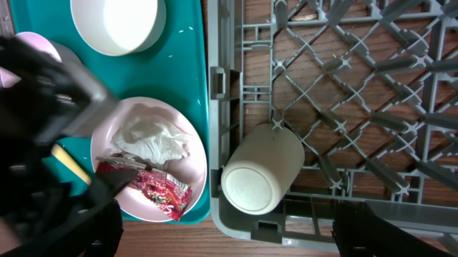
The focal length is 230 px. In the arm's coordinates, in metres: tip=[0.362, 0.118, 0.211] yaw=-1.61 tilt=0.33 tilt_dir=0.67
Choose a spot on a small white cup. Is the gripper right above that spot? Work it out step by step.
Small white cup: pixel (261, 168)
Going straight down, the gripper lands at: (260, 135)
Offset right in the picture ~ 0.007 m
Offset up in the picture ~ -0.019 m
Picture right, in the arm's axes = (cos(yaw), sin(yaw)) = (cos(-1.61), sin(-1.61)) = (-0.039, -0.999)
Picture up, in the arm's axes = (-sin(yaw), cos(yaw)) = (0.999, -0.039)
Move = offset right * picture right + offset up * picture up = 0.007 * (-0.039, -0.999) + (-0.019) * (0.999, -0.039) = (-0.019, -0.006) m
New position = tip + move = (0.362, 0.118) + (-0.019, -0.006) = (0.343, 0.112) m
Length of the move = sqrt((-0.019)**2 + (-0.006)**2) = 0.01992 m
Lined up (within 0.02 m)? 0.01992 < 0.02, so yes
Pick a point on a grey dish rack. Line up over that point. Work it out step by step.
Grey dish rack: pixel (358, 71)
Going straight down, the gripper lands at: (260, 135)
Offset right in the picture ~ 0.104 m
Offset up in the picture ~ 0.068 m
Picture right, in the arm's axes = (cos(yaw), sin(yaw)) = (cos(-1.61), sin(-1.61)) = (-0.039, -0.999)
Picture up, in the arm's axes = (-sin(yaw), cos(yaw)) = (0.999, -0.039)
Move = offset right * picture right + offset up * picture up = 0.104 * (-0.039, -0.999) + 0.068 * (0.999, -0.039) = (0.064, -0.107) m
New position = tip + move = (0.362, 0.118) + (0.064, -0.107) = (0.426, 0.011) m
Length of the move = sqrt(0.064**2 + (-0.107)**2) = 0.125 m
Lined up already (within 0.02 m)? 0.125 >= 0.02, so no
